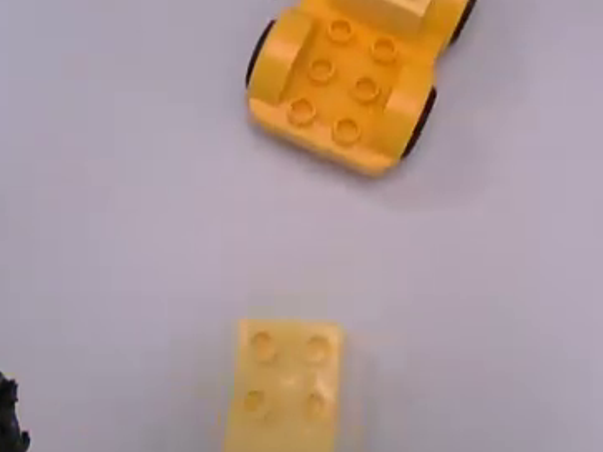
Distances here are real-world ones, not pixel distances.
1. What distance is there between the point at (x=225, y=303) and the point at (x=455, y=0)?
126 mm
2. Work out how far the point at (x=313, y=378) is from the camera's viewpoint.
197 mm
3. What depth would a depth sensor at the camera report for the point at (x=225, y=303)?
219 mm
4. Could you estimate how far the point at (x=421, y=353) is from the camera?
219 mm
